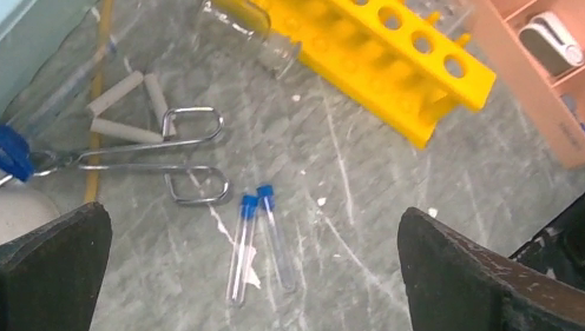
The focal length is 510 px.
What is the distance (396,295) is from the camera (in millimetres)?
428

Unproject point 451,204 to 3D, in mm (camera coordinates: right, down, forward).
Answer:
(145, 35, 472)

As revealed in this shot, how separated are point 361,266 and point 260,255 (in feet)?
0.285

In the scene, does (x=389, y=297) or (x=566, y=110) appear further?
(x=566, y=110)

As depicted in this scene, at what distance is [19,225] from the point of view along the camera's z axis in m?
0.343

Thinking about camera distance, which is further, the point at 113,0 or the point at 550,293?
the point at 113,0

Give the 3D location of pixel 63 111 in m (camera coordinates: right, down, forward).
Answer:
(-0.176, -0.042, 0.381)

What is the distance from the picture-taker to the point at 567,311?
0.252ft

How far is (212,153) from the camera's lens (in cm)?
41.2

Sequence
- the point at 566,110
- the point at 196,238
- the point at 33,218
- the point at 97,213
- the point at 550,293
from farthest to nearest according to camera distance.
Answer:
the point at 566,110, the point at 196,238, the point at 33,218, the point at 97,213, the point at 550,293

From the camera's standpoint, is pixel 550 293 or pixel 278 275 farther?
pixel 278 275

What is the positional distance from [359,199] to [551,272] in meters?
0.201

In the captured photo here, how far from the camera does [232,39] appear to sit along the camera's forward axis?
448mm

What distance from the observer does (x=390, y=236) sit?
0.442m

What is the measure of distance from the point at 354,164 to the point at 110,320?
0.768 feet

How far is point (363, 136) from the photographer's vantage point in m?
0.463

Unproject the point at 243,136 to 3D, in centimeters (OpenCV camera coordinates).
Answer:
(-4.1, -2.5, 42.5)

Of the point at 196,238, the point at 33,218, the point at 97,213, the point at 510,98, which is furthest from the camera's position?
the point at 510,98

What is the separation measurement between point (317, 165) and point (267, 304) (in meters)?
0.124

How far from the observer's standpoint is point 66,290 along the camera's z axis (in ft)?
0.383

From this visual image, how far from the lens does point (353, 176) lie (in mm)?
447

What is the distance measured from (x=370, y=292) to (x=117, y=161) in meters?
0.228

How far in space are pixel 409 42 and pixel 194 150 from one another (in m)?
0.189
